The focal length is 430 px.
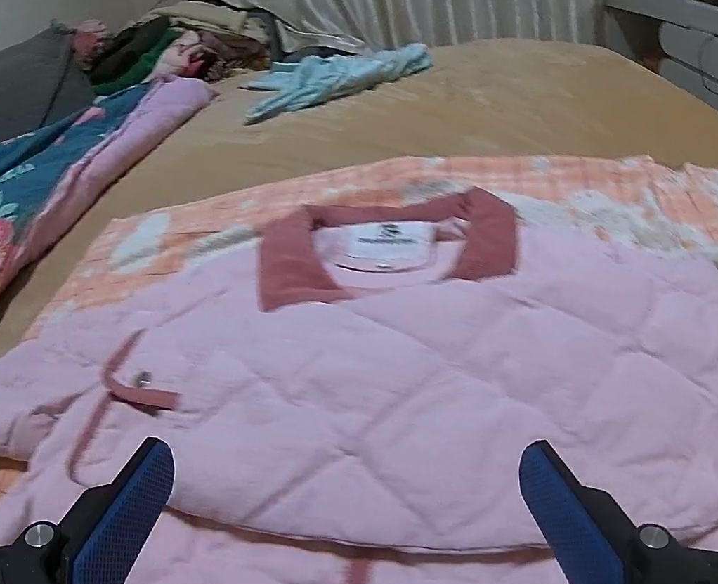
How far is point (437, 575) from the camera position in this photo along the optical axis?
0.171 metres

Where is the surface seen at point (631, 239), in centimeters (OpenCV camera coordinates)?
(26.2, -5.5, 35.5)

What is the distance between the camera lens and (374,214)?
1.417 feet

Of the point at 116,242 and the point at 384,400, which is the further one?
the point at 116,242

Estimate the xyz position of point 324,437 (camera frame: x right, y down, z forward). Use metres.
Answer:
(-0.017, 0.072, 0.204)

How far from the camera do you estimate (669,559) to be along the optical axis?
5.2 centimetres

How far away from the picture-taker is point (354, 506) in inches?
6.98

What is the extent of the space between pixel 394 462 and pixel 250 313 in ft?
0.635

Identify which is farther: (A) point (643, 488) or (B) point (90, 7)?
(B) point (90, 7)

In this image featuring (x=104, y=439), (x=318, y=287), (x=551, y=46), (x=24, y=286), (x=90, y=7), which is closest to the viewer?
(x=104, y=439)

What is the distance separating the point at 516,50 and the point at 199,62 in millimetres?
1347

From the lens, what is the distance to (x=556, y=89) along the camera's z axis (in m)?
0.764

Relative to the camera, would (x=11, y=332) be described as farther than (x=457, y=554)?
Yes

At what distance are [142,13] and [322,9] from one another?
1159 mm

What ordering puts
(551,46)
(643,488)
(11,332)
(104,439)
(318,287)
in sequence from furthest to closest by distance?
(551,46) > (11,332) > (318,287) > (104,439) > (643,488)

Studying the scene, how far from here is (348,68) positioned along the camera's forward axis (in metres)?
0.964

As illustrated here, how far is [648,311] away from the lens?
0.230m

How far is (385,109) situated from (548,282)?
620mm

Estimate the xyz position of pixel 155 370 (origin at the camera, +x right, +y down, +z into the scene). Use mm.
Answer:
(-141, 52, 272)

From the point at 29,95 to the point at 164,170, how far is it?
3.873ft

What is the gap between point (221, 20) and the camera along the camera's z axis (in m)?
1.768

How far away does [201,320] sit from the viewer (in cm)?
32.9

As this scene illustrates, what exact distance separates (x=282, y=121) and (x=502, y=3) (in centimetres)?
199.4
